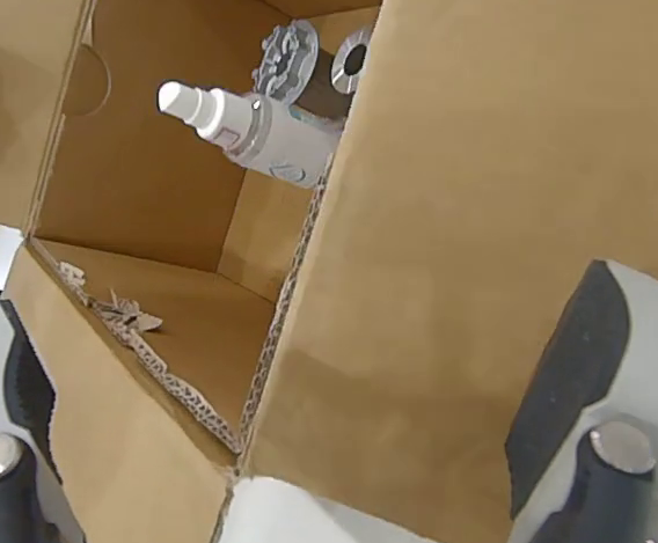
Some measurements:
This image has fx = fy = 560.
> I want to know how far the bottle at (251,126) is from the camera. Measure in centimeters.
29.7 cm
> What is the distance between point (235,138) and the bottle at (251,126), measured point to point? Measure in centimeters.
1.1 cm
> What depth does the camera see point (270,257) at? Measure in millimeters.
435 mm
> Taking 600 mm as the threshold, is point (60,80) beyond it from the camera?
no
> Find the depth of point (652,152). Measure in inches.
5.8 in
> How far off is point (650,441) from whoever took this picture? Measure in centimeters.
7.9 cm
